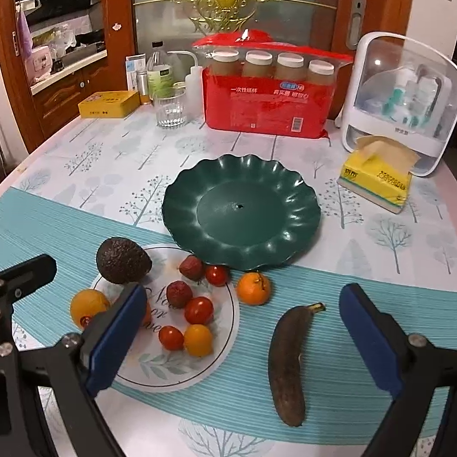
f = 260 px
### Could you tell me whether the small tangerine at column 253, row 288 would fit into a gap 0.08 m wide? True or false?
True

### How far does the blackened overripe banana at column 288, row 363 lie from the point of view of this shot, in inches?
9.0 in

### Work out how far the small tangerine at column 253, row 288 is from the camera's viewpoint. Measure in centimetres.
29.1 cm

